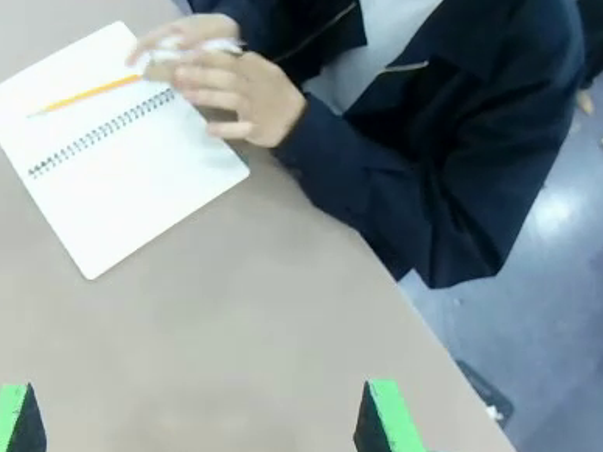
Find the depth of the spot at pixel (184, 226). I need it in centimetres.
58 centimetres.
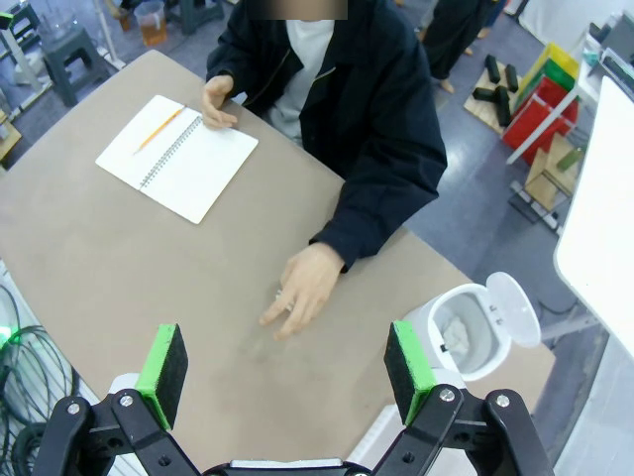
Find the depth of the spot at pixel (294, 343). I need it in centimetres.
57 centimetres.
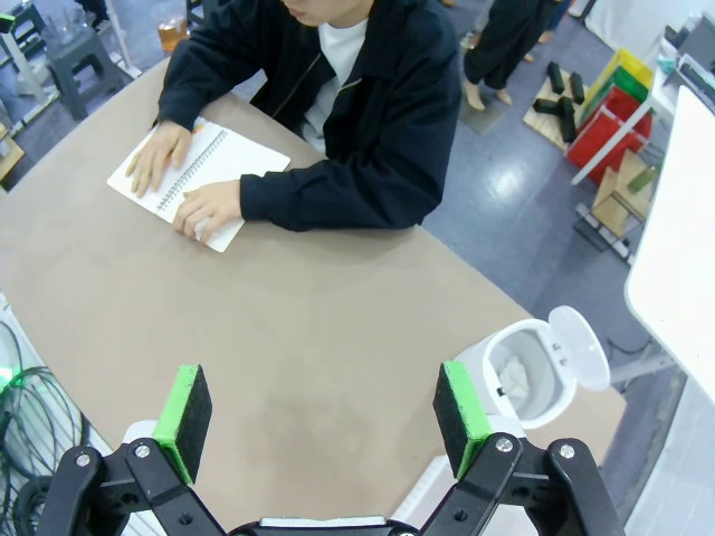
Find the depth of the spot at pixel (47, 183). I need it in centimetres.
62 centimetres.
